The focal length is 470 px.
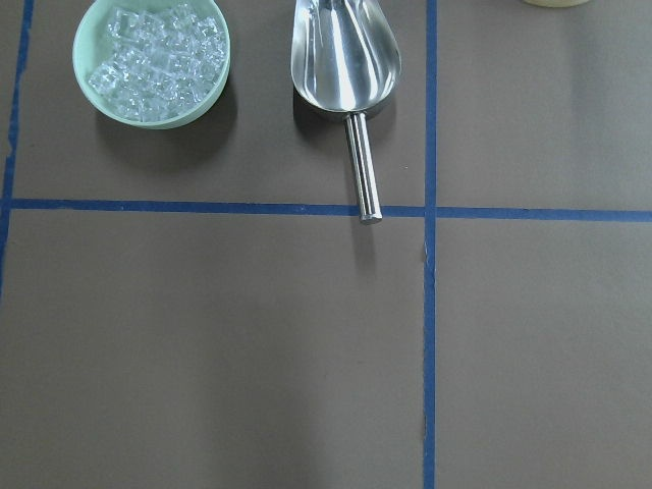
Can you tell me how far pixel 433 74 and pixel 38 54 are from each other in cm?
38.6

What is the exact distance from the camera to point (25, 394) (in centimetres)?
42.7

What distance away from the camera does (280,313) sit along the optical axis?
0.429m

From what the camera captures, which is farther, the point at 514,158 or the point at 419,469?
the point at 514,158

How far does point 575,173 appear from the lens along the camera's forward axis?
43.6cm

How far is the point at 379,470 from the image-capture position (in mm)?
412

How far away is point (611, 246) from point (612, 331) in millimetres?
77

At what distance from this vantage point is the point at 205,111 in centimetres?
41.5

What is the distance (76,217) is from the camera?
44.3 centimetres

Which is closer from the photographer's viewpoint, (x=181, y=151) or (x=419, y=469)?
(x=419, y=469)

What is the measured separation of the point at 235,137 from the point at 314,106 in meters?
0.088

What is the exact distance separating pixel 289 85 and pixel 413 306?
23.9cm

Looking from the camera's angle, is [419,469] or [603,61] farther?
[603,61]

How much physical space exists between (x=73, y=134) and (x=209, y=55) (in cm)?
15.6

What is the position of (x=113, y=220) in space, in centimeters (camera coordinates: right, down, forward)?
(-20.0, -2.1, 44.2)

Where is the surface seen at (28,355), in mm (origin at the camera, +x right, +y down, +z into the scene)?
(-274, 103, 430)

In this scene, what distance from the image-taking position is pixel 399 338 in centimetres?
42.4

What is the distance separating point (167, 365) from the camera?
426 mm

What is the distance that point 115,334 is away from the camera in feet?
1.412

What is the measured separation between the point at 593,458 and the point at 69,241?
1.674 feet

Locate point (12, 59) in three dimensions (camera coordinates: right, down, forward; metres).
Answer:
(-0.310, -0.181, 0.461)
